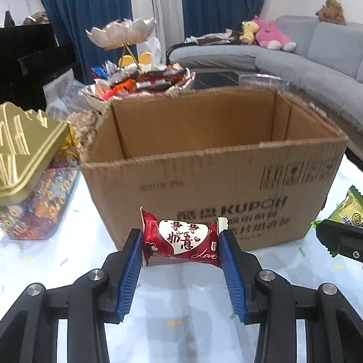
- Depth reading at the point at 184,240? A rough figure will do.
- Depth: 113 millimeters.
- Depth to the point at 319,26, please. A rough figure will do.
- The depth is 1331 millimeters.
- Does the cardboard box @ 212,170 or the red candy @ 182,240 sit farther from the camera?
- The cardboard box lies farther out.
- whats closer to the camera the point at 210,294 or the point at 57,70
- The point at 210,294, by the look of it.
